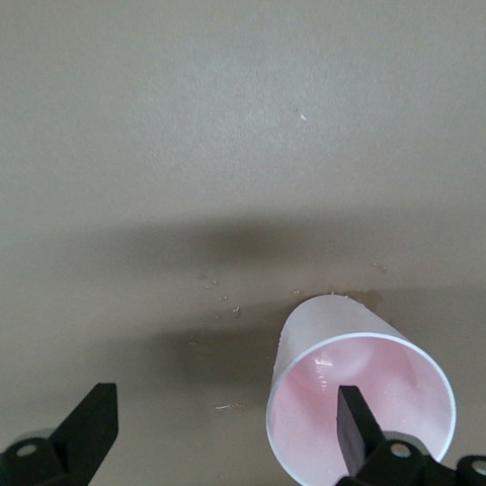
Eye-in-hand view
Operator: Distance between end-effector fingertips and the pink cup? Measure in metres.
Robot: 0.093 metres
